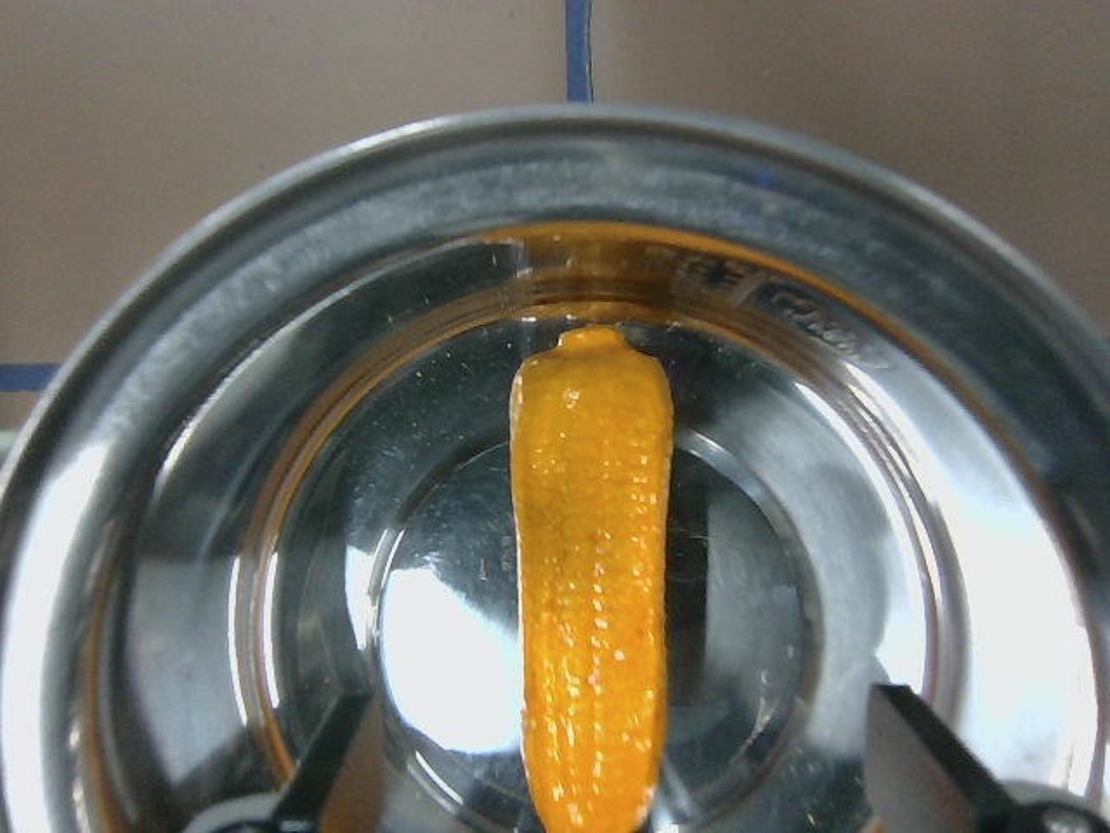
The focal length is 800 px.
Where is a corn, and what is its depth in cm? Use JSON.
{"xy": [592, 398], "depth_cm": 20.6}
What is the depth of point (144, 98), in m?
0.285
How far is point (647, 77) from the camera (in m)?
0.271
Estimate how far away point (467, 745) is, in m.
0.245
